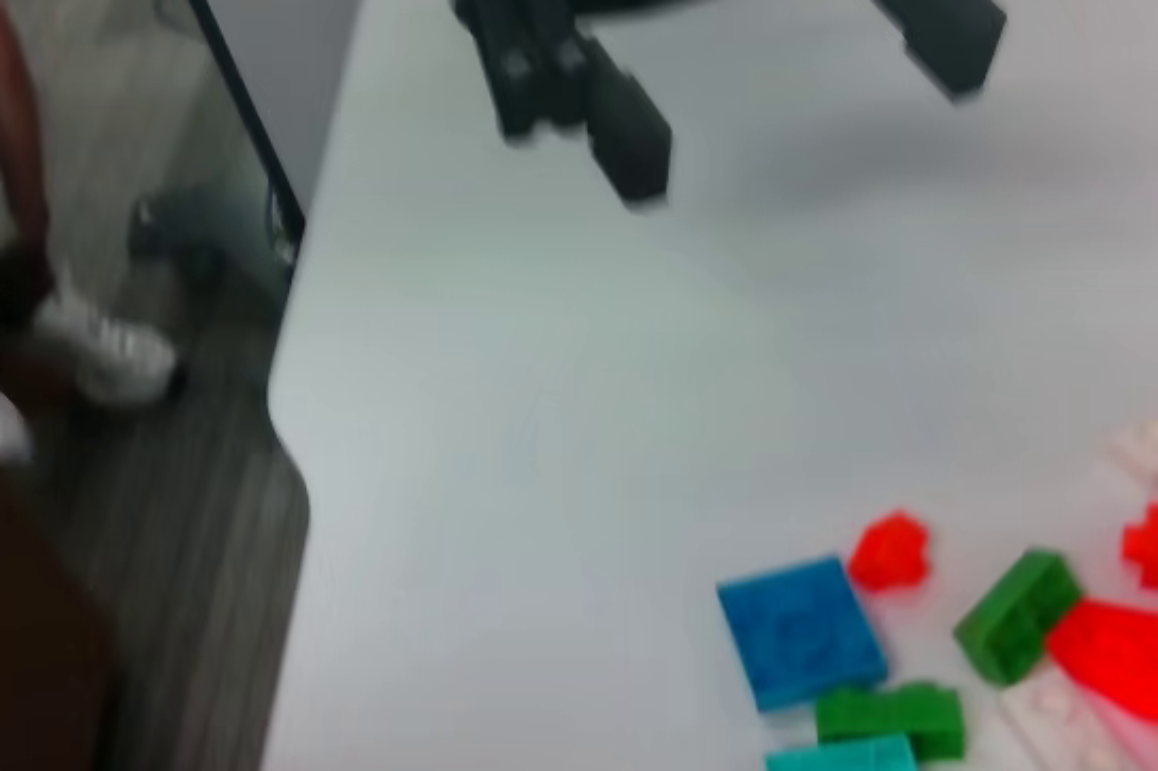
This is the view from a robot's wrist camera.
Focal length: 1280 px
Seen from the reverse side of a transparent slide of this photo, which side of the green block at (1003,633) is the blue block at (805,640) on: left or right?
right

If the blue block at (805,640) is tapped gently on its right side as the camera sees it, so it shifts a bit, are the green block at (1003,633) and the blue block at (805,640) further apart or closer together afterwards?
further apart

